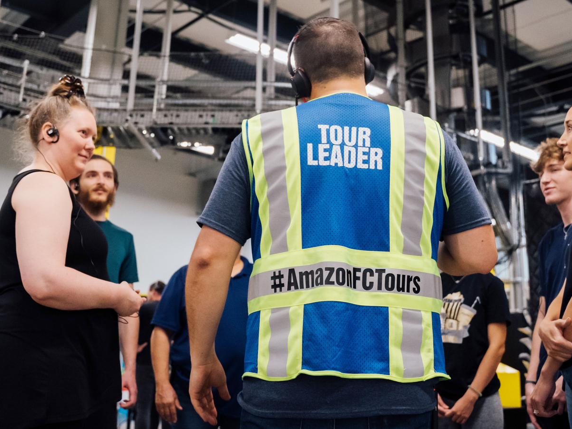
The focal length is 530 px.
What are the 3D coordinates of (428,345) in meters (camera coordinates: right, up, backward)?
(0.29, -0.27, -1.07)

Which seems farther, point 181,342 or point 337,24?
point 181,342

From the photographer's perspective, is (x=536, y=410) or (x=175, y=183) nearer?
(x=536, y=410)

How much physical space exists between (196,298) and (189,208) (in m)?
10.1

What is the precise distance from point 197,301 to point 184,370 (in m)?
1.39

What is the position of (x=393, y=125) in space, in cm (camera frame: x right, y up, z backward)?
(24, 20, -117)

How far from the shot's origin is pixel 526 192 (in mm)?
6499

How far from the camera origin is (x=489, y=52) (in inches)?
322

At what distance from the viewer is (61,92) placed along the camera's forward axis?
1781 mm

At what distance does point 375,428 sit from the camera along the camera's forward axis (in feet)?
3.32

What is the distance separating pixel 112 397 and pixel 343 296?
882mm

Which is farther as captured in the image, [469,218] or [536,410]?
[536,410]

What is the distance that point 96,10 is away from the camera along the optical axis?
6315mm

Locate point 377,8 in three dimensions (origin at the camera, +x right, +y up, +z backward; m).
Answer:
(1.22, 2.74, -7.04)

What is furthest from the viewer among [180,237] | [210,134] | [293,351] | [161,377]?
[180,237]

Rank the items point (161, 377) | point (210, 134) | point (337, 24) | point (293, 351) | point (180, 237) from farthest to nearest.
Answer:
point (180, 237)
point (210, 134)
point (161, 377)
point (337, 24)
point (293, 351)

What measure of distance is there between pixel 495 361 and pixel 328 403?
1784mm

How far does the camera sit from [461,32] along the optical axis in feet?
21.2

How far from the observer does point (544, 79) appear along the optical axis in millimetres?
8849

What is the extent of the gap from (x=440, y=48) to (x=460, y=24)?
1.67ft

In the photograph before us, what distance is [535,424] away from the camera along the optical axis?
7.08 ft

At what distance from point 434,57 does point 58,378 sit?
598 centimetres

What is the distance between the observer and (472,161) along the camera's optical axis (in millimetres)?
6400
